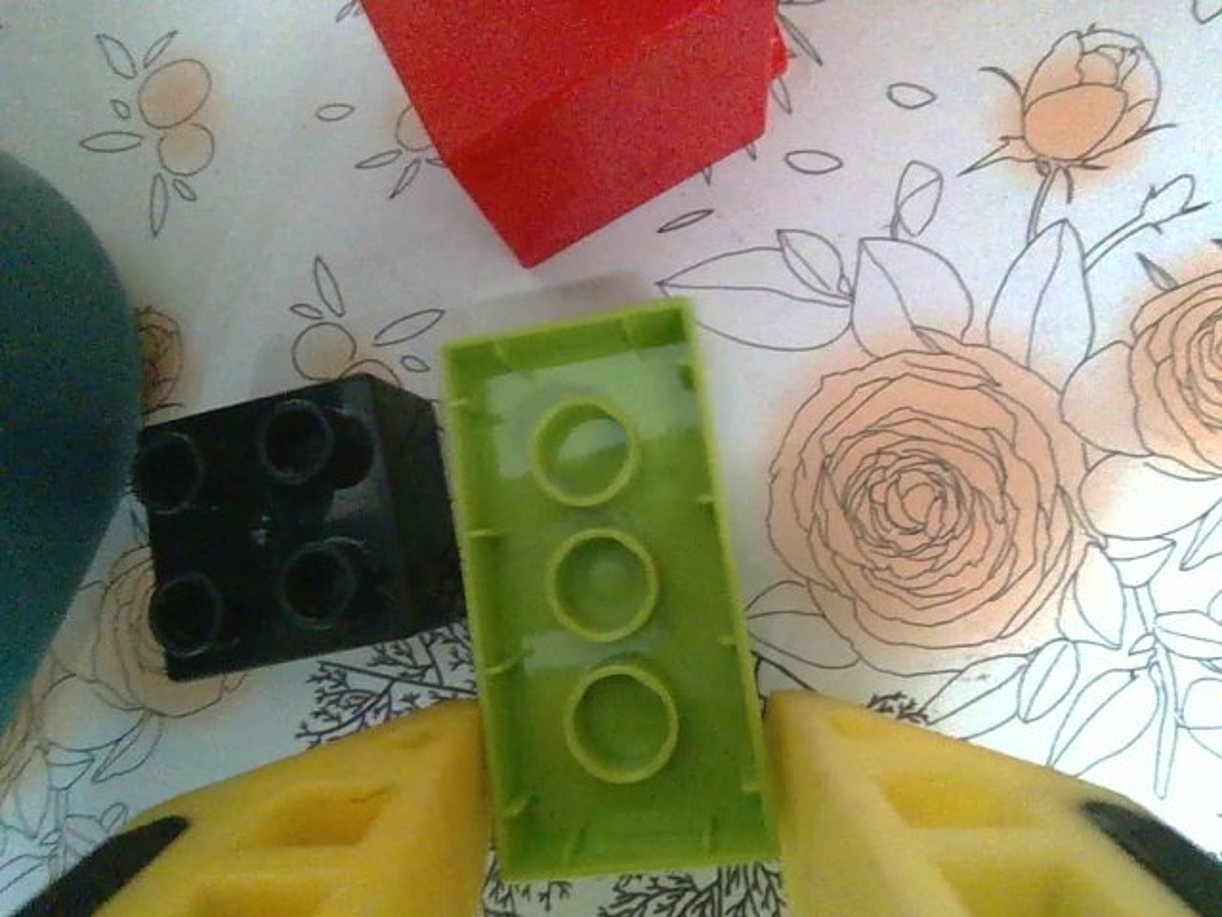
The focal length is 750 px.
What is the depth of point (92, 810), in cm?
10.7
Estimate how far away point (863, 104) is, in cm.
10.1
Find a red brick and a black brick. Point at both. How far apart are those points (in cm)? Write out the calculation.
Red brick: pixel (573, 106), depth ≈ 7.7 cm
Black brick: pixel (287, 526), depth ≈ 8.7 cm
Gap across the image ≈ 5.6 cm
Depth gap = 8.7 − 7.7 = 1.0 cm
Distance = √(gap across the image² + depth gap²) = √(5.6² + 1.0²) = 5.7 cm
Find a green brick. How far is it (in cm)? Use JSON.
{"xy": [611, 574], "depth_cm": 9.3}
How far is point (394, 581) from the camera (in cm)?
8.6
